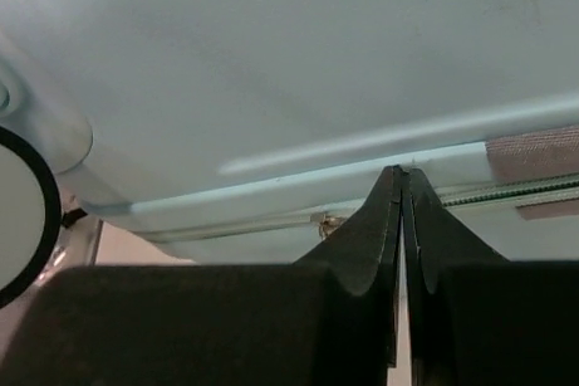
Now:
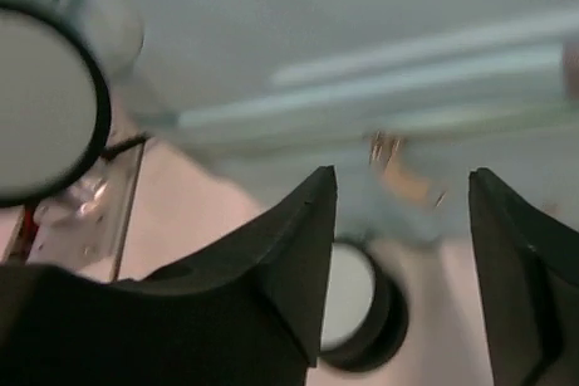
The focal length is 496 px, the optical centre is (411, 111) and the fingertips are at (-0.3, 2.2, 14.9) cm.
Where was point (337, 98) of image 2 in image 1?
[283, 190]
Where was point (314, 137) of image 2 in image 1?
[263, 221]
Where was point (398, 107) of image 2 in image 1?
[344, 192]
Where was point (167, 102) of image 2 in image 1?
[120, 194]
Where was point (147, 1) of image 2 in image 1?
[97, 110]
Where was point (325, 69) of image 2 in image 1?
[272, 163]
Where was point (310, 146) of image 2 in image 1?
[260, 229]
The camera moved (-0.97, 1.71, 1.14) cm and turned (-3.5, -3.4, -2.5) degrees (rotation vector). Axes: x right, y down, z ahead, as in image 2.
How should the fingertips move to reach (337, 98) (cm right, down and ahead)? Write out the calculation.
Same point in image 1: (283, 190)
Lens distortion: small
Corrected for the turn = (283, 190) rotated by (3.5, 3.4, 2.5) degrees = (312, 153)
Shift in y = 153 − 98 = 55 px
Pixels from centre = 153 − 111 = 42 px
Depth = (focal length × move down − pixels from centre × move ahead) ÷ shift = (496 × 1.71 − 42 × 1.14) ÷ 55 = (848.16 − 47.88) ÷ 55 = 800.28 ÷ 55 = 14.6 cm
Right of the camera = (x − centre x) × depth ÷ focal length = (337 − 411) × 14.6 ÷ 496 = -2.2 cm
Down from the camera = (y − centre y) × depth ÷ focal length = (98 − 111) × 14.6 ÷ 496 = -0.4 cm
From the fingertips = (right, down, depth) − fingertips = (-2.2, -0.4, 14.6) − (-0.3, 2.2, 14.9) = (-1.9, -2.6, -0.3) cm
Between the fingers? no
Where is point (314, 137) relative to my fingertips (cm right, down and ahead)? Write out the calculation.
Same point in image 1: (263, 221)
Lens distortion: small
Corrected for the turn = (263, 221) rotated by (3.5, 3.4, 2.5) degrees = (292, 182)
Shift in y = 182 − 137 = 45 px
Pixels from centre = 182 − 111 = 71 px
Depth = (focal length × move down − pixels from centre × move ahead) ÷ shift = (496 × 1.71 − 71 × 1.14) ÷ 45 = (848.16 − 80.94) ÷ 45 = 767.22 ÷ 45 = 17.0 cm
Right of the camera = (x − centre x) × depth ÷ focal length = (314 − 411) × 17.0 ÷ 496 = -3.3 cm
Down from the camera = (y − centre y) × depth ÷ focal length = (137 − 111) × 17.0 ÷ 496 = 0.9 cm
From the fingertips = (right, down, depth) − fingertips = (-3.3, 0.9, 17.0) − (-0.3, 2.2, 14.9) = (-3.0, -1.3, 2.1) cm
Between the fingers? no
